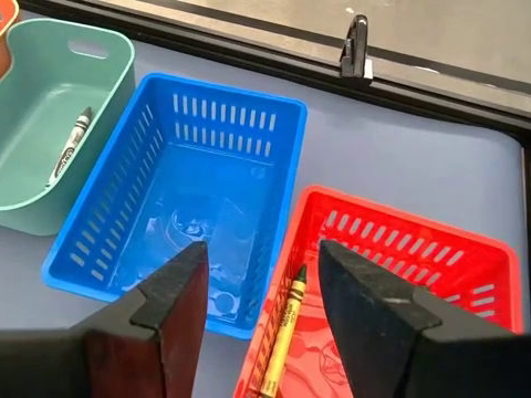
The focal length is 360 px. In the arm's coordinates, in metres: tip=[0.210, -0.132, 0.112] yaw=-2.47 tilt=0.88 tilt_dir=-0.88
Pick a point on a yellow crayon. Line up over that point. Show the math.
Yellow crayon: pixel (287, 325)
Where the gripper would land: (260, 309)
Error right in the picture ≈ 0.017 m
Error up in the picture ≈ 0.002 m
Picture right, in the arm's axes = (cos(yaw), sin(yaw)) = (cos(-2.47), sin(-2.47)) = (-0.783, -0.622)
Picture up, in the arm's axes = (-sin(yaw), cos(yaw)) = (0.622, -0.783)
Move = error right × picture right + error up × picture up = 0.017 × (-0.783, -0.622) + 0.002 × (0.622, -0.783) = (-0.012, -0.012) m
Target = tip + move = (0.210, -0.132) + (-0.012, -0.012) = (0.198, -0.144) m
Distance to move = √((-0.012)² + (-0.012)²) = 0.017 m
Already lined up (within 0.02 m)? 0.017 < 0.02, so yes
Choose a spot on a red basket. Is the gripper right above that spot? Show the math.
Red basket: pixel (454, 261)
Where the gripper would land: (260, 309)
Error right in the picture ≈ 0.110 m
Error up in the picture ≈ 0.031 m
Picture right, in the arm's axes = (cos(yaw), sin(yaw)) = (cos(-2.47), sin(-2.47)) = (-0.783, -0.622)
Picture up, in the arm's axes = (-sin(yaw), cos(yaw)) = (0.622, -0.783)
Move = error right × picture right + error up × picture up = 0.110 × (-0.783, -0.622) + 0.031 × (0.622, -0.783) = (-0.067, -0.093) m
Target = tip + move = (0.210, -0.132) + (-0.067, -0.093) = (0.143, -0.225) m
Distance to move = √((-0.067)² + (-0.093)²) = 0.115 m
Lined up (within 0.02 m)? 0.115 ≥ 0.02, so no
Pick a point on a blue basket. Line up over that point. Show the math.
Blue basket: pixel (194, 175)
Where the gripper would land: (260, 309)
Error right in the picture ≈ -0.044 m
Error up in the picture ≈ 0.110 m
Picture right, in the arm's axes = (cos(yaw), sin(yaw)) = (cos(-2.47), sin(-2.47)) = (-0.783, -0.622)
Picture up, in the arm's axes = (-sin(yaw), cos(yaw)) = (0.622, -0.783)
Move = error right × picture right + error up × picture up = -0.044 × (-0.783, -0.622) + 0.110 × (0.622, -0.783) = (0.103, -0.059) m
Target = tip + move = (0.210, -0.132) + (0.103, -0.059) = (0.313, -0.191) m
Distance to move = √(0.103² + (-0.059)²) = 0.119 m
Already lined up (within 0.02 m)? 0.119 ≥ 0.02, so no
